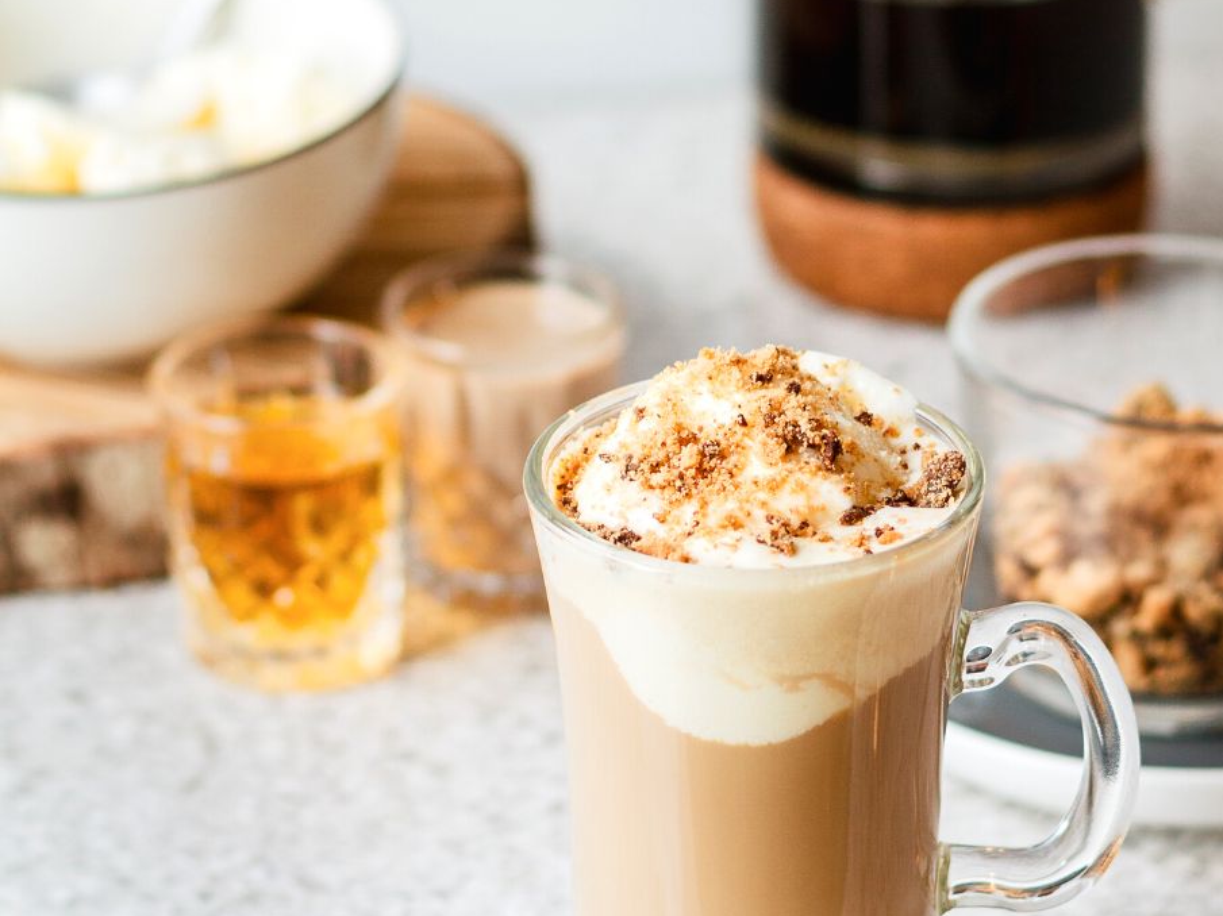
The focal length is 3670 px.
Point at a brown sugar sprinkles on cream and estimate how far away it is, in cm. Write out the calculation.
Location: (761, 465)
Endpoints: (553, 472), (961, 457)
Apparent span = √((961 − 553)² + (472 − 457)²) = 408 px
Real span ≈ 6.6 cm
Distance from the camera = focal length × real span ÷ apparent span = 3670 × 6.6 ÷ 408 = 59.4 cm
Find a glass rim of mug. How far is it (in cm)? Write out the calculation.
Location: (735, 569)
Endpoints: (525, 488), (973, 518)
Apparent span = √((973 − 525)² + (518 − 488)²) = 449 px
Real span ≈ 7.3 cm
Distance from the camera = focal length × real span ÷ apparent span = 3670 × 7.3 ÷ 449 = 59.7 cm
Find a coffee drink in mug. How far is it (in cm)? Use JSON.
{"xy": [781, 793], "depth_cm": 59.2}
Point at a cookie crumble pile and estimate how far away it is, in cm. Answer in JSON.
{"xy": [1172, 550], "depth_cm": 71.6}
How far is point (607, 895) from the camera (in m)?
0.614
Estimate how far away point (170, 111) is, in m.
0.854
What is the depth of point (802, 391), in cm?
59.6
